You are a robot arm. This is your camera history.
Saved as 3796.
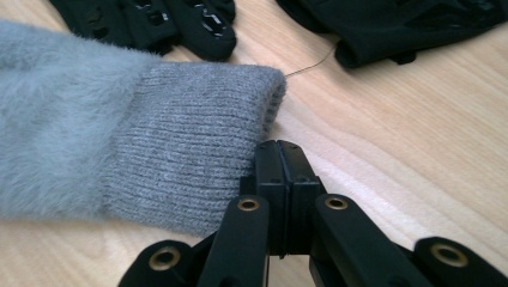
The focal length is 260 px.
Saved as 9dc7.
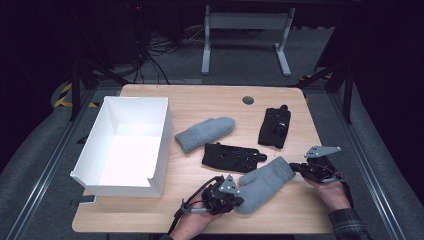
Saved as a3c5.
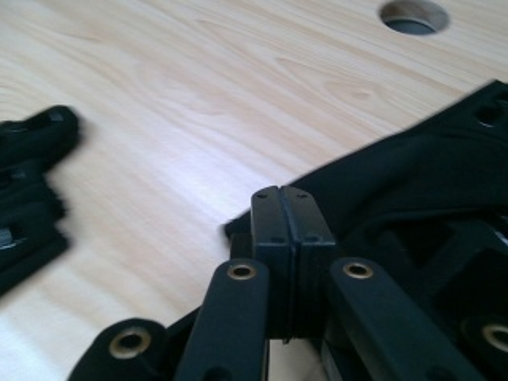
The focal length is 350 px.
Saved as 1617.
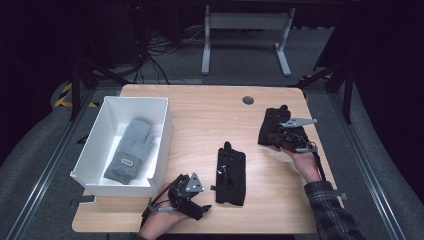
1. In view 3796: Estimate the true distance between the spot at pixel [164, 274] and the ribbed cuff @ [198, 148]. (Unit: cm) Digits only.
6.6
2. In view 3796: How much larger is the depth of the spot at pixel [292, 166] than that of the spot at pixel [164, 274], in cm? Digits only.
3.3
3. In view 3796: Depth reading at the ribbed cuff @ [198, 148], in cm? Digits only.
11.3
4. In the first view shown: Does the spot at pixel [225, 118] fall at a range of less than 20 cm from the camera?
yep
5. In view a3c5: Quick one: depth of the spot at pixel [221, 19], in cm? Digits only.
26.4
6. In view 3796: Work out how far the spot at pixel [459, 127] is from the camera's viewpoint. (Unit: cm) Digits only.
14.1
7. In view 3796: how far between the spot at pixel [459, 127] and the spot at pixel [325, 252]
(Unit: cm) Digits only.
12.6
